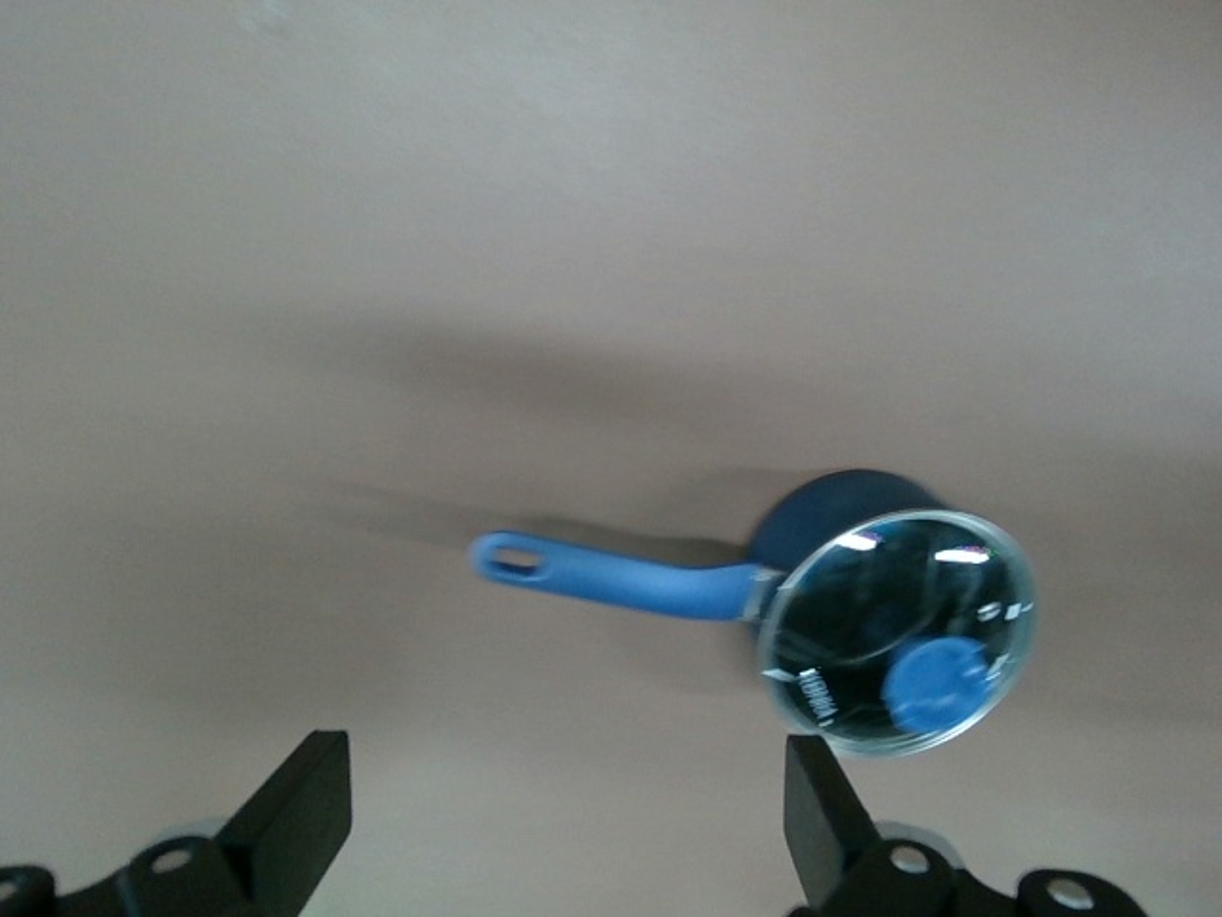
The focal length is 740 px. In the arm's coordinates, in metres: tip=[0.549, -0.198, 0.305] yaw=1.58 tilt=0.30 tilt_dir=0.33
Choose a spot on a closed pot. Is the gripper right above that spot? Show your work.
Closed pot: at (890, 621)
Going straight down, the gripper lands at: (549, 384)
Gap right in the image ~ 0.194 m
Gap up in the image ~ -0.128 m
Image right, in the arm's axes = (cos(yaw), sin(yaw)) = (cos(1.58), sin(1.58)) = (-0.009, 1.000)
Image up, in the arm's axes = (-sin(yaw), cos(yaw)) = (-1.000, -0.009)
Move = gap right * image right + gap up * image up = 0.194 * (-0.009, 1.000) + (-0.128) * (-1.000, -0.009) = (0.126, 0.195) m
Goal = tip + move = (0.549, -0.198) + (0.126, 0.195) = (0.675, -0.003) m
Length of the move = sqrt(0.126**2 + 0.195**2) = 0.232 m
Lined up (within 0.02 m)? 0.232 >= 0.02, so no
